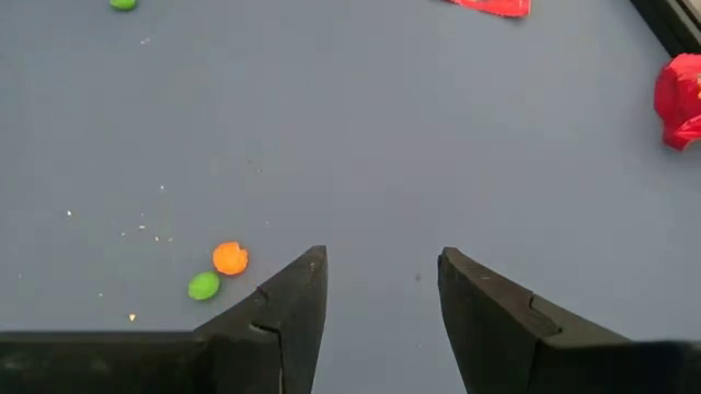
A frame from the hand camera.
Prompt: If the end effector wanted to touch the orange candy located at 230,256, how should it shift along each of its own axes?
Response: 0.071 meters to the left; 0.032 meters down; 0.057 meters forward

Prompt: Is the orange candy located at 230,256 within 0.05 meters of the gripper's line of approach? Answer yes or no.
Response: No

